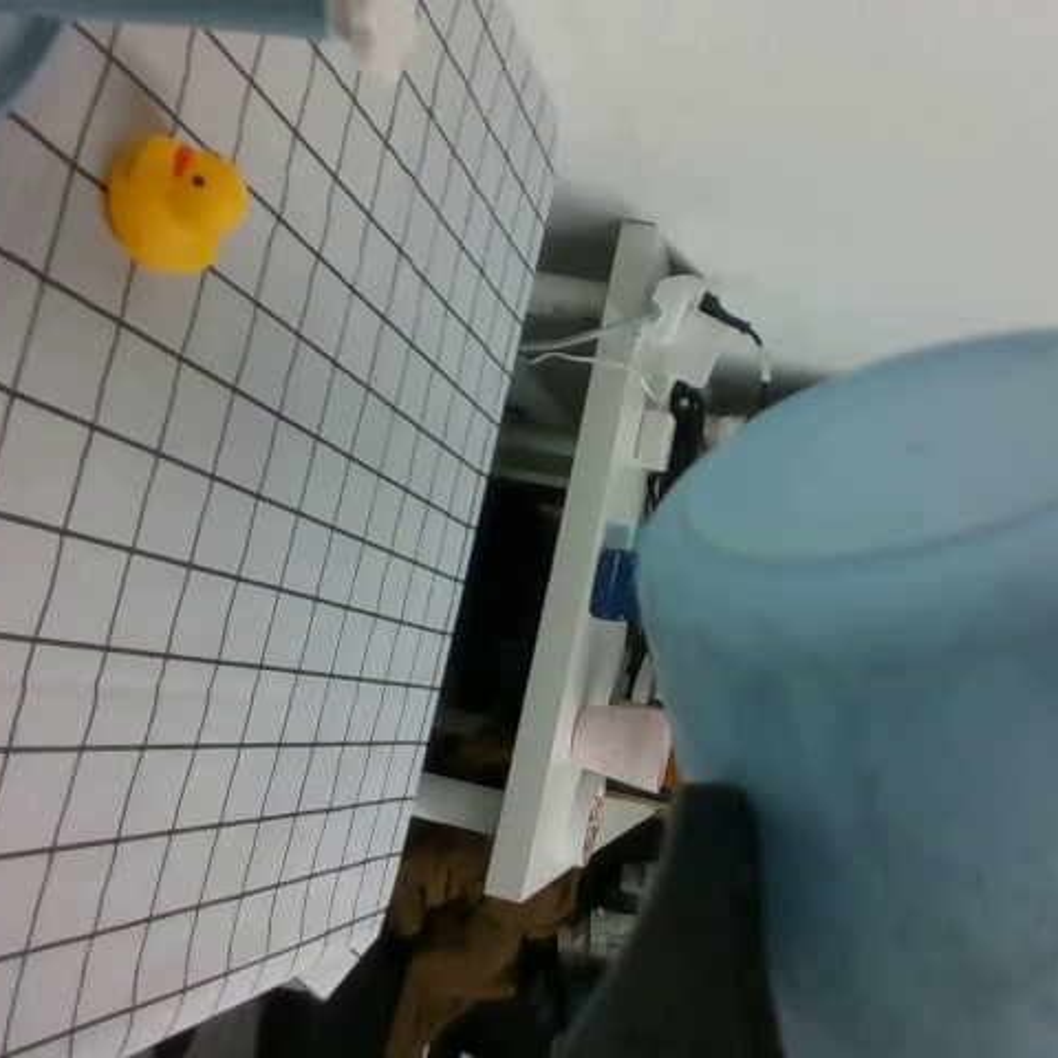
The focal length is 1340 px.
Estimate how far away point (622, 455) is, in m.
1.262
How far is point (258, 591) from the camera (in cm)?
61.1
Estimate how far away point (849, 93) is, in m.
0.870
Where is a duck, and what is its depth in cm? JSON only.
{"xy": [175, 199], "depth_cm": 44.9}
